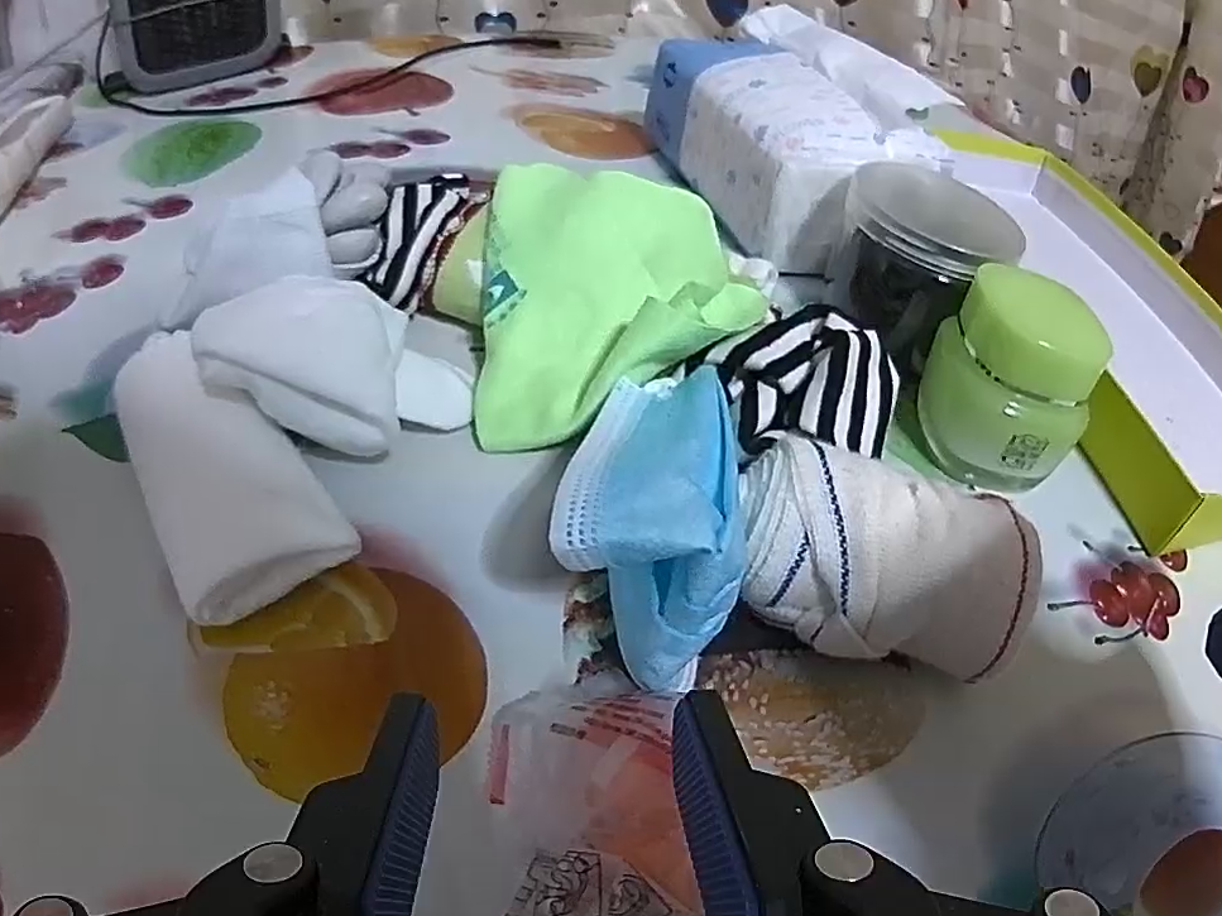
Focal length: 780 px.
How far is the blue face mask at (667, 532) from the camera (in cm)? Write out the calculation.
Actual span ≈ 3.7 cm
Endpoints: (551, 543), (745, 526)
Span in the image = √((745 - 551)² + (543 - 526)²) = 195 px
Distance from the camera = focal length · actual span / span in the image = 780 · 3.7 / 195 = 14.8 cm
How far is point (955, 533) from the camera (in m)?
0.163
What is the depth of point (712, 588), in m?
0.146
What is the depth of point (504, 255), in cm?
23.6
